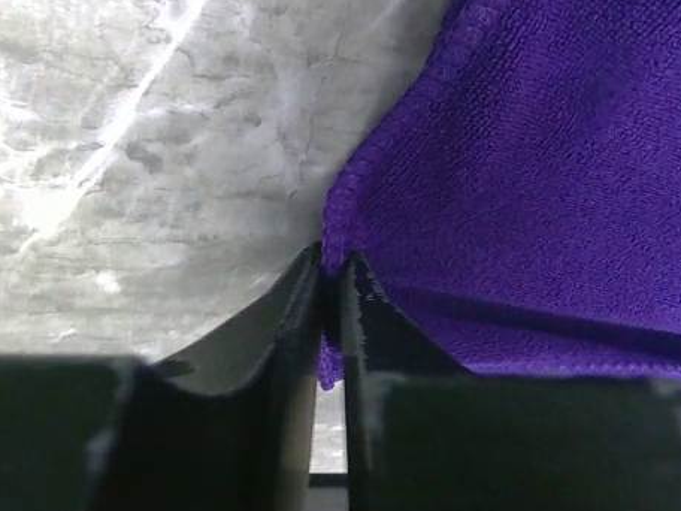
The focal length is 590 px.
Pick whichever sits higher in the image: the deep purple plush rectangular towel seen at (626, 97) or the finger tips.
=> the deep purple plush rectangular towel seen at (626, 97)
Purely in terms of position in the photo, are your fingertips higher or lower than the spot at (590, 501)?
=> higher
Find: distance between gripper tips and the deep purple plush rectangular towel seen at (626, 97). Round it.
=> about 0.08 metres
